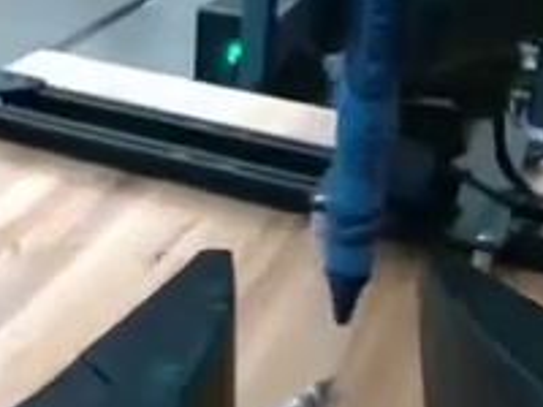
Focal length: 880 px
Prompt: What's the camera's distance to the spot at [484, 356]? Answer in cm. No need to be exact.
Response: 8

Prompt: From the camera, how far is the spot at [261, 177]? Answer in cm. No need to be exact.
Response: 62

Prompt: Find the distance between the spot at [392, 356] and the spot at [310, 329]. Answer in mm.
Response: 47

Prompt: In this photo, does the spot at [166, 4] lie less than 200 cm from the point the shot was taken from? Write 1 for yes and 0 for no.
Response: 0

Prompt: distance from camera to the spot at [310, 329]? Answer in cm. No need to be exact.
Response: 50

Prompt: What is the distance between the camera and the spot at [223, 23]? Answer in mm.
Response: 2157

